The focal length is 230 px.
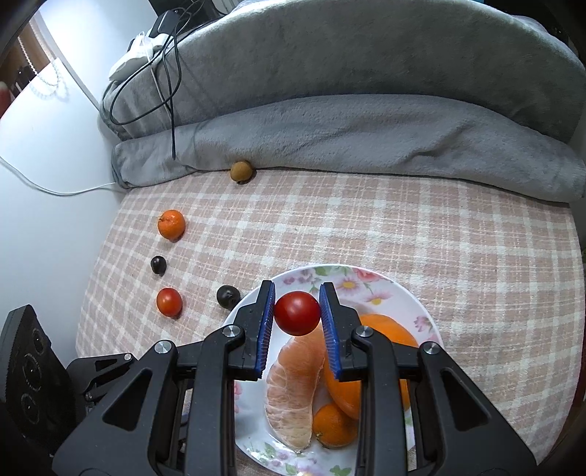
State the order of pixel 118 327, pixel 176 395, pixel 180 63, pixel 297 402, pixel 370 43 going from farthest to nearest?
pixel 118 327 > pixel 180 63 > pixel 370 43 > pixel 297 402 > pixel 176 395

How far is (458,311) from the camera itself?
14.8 centimetres

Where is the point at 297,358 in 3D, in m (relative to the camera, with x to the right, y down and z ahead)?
(0.003, 0.092, 0.144)

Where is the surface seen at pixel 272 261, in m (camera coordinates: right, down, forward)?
(-0.022, 0.031, 0.226)

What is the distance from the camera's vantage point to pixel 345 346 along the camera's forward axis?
7.3 centimetres

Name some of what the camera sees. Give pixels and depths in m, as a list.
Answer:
- cherry tomato (296, 313): 0.112 m

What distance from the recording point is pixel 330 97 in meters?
0.219

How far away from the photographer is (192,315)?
220 mm

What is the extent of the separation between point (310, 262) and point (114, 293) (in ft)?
1.064

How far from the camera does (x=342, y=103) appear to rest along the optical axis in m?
0.213

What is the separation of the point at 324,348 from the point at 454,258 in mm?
142

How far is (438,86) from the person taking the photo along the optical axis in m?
0.167

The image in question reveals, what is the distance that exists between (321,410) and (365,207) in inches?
7.52

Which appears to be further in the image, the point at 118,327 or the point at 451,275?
the point at 118,327

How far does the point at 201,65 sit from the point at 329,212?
0.250m

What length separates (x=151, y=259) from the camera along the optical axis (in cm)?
25.7

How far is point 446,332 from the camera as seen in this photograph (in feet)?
0.471

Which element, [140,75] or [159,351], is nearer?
[159,351]
